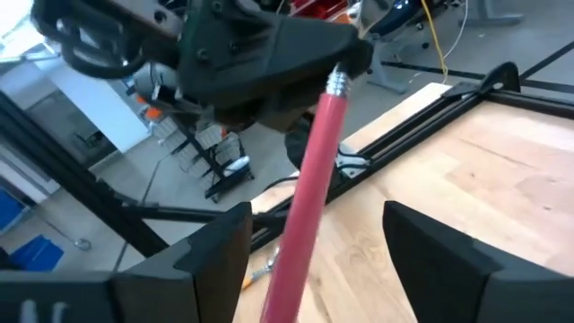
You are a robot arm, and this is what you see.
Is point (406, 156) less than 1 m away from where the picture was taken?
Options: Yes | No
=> Yes
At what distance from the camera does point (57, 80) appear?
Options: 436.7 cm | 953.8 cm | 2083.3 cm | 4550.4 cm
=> 436.7 cm
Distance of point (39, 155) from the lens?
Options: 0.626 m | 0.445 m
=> 0.445 m
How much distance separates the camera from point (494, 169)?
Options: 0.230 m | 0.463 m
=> 0.463 m
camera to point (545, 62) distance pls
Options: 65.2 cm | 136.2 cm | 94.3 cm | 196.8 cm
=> 196.8 cm
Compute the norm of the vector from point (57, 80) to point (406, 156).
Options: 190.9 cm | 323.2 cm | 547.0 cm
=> 547.0 cm
